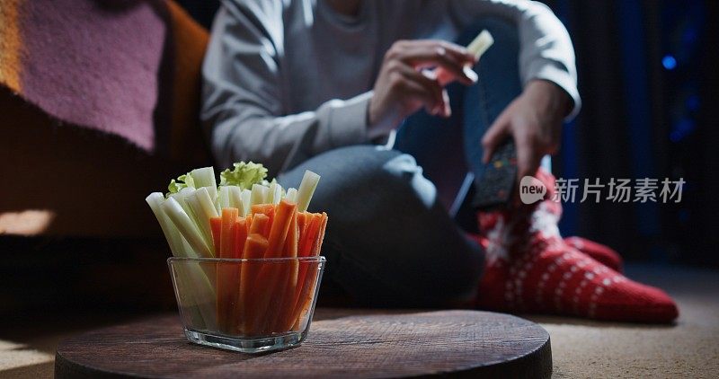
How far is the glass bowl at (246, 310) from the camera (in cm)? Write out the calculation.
Edge pixels: (168, 269), (324, 268)
True span: about 10.5 cm
Apparent span = sqrt((324 - 168)^2 + (269 - 268)^2) = 156 px
Focal length: about 610 px
Depth = focal length * true span / apparent span = 610 * 10.5 / 156 = 41.1 cm
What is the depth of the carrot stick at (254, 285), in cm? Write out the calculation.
Edge pixels: (256, 233), (249, 334)
True span: about 6.7 cm
Apparent span = sqrt((256 - 249)^2 + (334 - 233)^2) = 101 px
Depth = focal length * true span / apparent span = 610 * 6.7 / 101 = 40.5 cm
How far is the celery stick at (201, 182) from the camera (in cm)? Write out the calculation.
Edge pixels: (206, 167), (213, 200)
True span: about 2.5 cm
Apparent span = sqrt((213 - 206)^2 + (200 - 167)^2) = 34 px
Depth = focal length * true span / apparent span = 610 * 2.5 / 34 = 44.9 cm
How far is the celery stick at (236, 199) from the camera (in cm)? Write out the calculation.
Edge pixels: (233, 185), (239, 215)
True span: about 2.2 cm
Apparent span = sqrt((239 - 233)^2 + (215 - 185)^2) = 31 px
Depth = focal length * true span / apparent span = 610 * 2.2 / 31 = 43.3 cm
